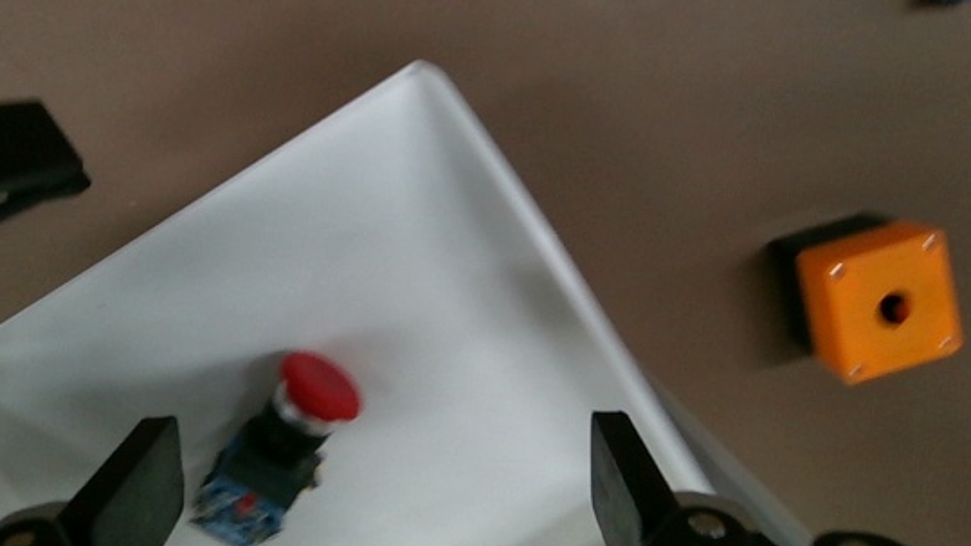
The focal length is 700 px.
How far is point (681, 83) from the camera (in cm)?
44.9
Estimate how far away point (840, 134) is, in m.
0.460
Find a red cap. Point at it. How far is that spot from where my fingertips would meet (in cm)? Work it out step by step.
Where the fingertips would meet: at (386, 426), depth: about 16.4 cm
Red cap: at (317, 386), depth: about 30.0 cm
Ahead = object depth - fingertip depth = 30.0 - 16.4 = 13.6 cm
Right of the fingertips: about -3.9 cm
Down from the fingertips: about 3.3 cm
Total distance = sqrt(ahead^2 + right^2 + down^2) = sqrt(13.6^2 + (-3.9)^2 + 3.3^2) = 14.5 cm
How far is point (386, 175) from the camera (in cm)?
29.2
